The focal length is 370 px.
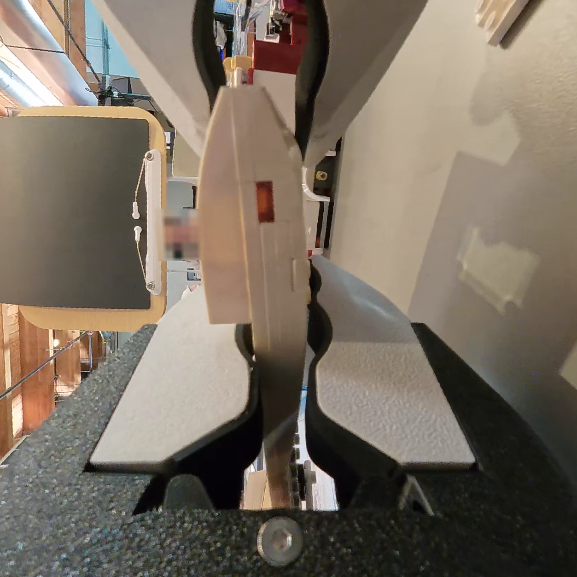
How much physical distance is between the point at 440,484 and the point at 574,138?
87 mm

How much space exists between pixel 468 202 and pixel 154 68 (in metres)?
0.10

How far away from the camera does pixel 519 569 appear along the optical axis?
0.05m

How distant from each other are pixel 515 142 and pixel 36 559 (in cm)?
13.9

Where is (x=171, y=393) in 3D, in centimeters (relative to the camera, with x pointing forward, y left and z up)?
(7.5, 2.4, -2.1)

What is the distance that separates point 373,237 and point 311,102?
11.7 centimetres

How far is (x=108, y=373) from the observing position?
0.261 ft

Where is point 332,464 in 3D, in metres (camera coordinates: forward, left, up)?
(0.073, -0.009, -0.035)

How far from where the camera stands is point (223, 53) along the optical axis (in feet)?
7.75

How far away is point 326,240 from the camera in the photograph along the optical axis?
0.870 ft

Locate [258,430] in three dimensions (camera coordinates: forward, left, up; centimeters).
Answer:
(7.7, 0.6, -3.0)

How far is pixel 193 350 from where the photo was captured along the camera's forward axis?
0.09 meters

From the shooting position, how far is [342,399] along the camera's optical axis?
2.94 inches

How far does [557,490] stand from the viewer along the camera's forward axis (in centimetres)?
6.0

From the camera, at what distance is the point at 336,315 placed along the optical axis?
97mm

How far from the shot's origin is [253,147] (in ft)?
0.22
